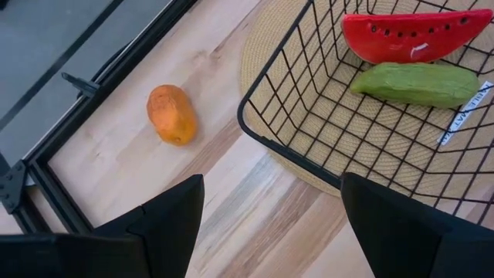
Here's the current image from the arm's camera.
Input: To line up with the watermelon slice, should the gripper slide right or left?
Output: right
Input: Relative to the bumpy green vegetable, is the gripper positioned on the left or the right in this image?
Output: left
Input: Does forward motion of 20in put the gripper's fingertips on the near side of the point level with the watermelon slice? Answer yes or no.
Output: no
